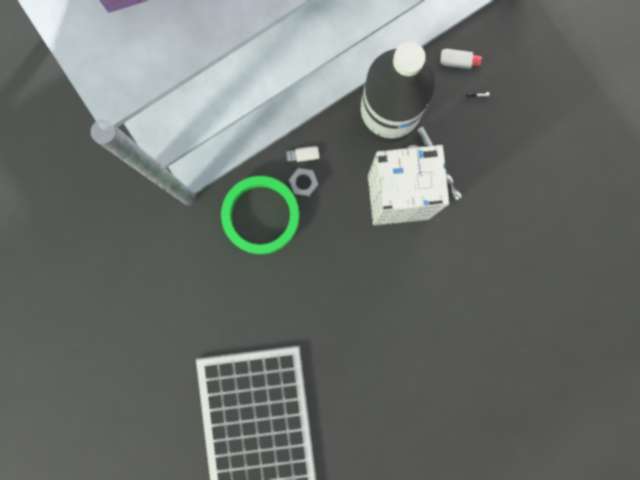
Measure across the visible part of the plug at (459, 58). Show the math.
Actual size: about 5.0 cm
Endpoints: (441, 56), (480, 61)
Size in the image = sqrt((480 - 441)^2 + (61 - 56)^2) = 39 px
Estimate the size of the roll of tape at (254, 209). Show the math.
Actual size: about 9.7 cm
Endpoints: (233, 188), (287, 242)
Size in the image = sqrt((287 - 233)^2 + (242 - 188)^2) = 76 px
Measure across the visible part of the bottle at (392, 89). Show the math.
Actual size: about 7.2 cm
Endpoints: (367, 77), (426, 106)
Size in the image = sqrt((426 - 367)^2 + (106 - 77)^2) = 66 px
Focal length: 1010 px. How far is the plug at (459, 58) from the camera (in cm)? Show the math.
Depth = focal length * actual size / size in the image = 1010 * 5.0 / 39 = 129.5 cm
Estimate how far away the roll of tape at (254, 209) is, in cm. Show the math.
Depth = focal length * actual size / size in the image = 1010 * 9.7 / 76 = 128.9 cm
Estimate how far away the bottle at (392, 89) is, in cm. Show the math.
Depth = focal length * actual size / size in the image = 1010 * 7.2 / 66 = 110.2 cm
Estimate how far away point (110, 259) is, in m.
1.283
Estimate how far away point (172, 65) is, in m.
0.783
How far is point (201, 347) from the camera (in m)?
1.276
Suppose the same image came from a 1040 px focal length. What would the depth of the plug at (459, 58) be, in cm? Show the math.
Depth = focal length * actual size / size in the image = 1040 * 5.0 / 39 = 133.3 cm
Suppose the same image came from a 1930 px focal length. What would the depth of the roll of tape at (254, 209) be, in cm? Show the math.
Depth = focal length * actual size / size in the image = 1930 * 9.7 / 76 = 246.3 cm
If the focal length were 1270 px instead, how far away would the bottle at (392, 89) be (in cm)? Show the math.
Depth = focal length * actual size / size in the image = 1270 * 7.2 / 66 = 138.5 cm
